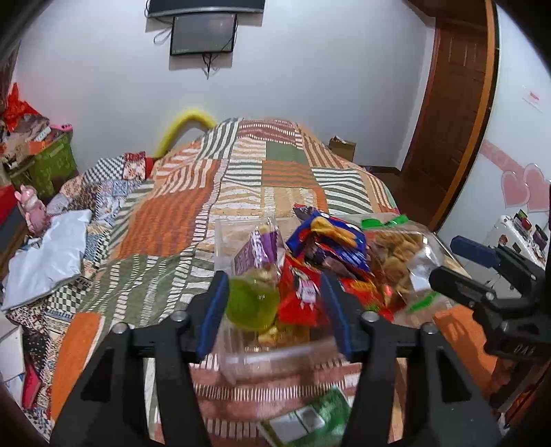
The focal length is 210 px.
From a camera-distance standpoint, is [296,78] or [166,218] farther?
[296,78]

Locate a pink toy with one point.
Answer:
(31, 209)

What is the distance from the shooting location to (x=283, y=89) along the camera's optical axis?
1.279 meters

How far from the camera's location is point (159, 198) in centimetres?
39.5

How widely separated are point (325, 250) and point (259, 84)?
142.8cm

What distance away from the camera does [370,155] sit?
1902 mm

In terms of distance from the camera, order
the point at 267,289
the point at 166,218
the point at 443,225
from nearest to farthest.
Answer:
1. the point at 267,289
2. the point at 166,218
3. the point at 443,225

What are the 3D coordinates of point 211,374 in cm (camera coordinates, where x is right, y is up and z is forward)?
(-6.0, -14.3, 15.4)

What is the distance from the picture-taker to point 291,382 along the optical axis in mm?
151

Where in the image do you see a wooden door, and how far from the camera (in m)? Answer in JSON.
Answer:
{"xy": [444, 120], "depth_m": 1.315}

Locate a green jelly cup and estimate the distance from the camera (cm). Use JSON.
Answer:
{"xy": [253, 302], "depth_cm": 15.7}

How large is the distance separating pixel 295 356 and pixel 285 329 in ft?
0.139

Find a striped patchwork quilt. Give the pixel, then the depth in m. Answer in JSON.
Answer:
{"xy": [241, 193], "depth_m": 0.356}

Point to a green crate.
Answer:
(44, 165)

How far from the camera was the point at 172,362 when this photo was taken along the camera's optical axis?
0.049 m

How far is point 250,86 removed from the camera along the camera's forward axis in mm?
1210

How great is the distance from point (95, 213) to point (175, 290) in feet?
2.286

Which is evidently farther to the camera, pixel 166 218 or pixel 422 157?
pixel 422 157

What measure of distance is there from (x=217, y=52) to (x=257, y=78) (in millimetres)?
338

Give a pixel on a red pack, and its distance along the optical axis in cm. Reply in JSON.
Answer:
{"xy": [301, 295], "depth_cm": 12.4}

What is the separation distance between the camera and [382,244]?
179 mm

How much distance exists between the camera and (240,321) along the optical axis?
0.507 feet

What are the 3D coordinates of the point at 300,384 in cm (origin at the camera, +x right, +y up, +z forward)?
(2.2, -14.8, 15.0)
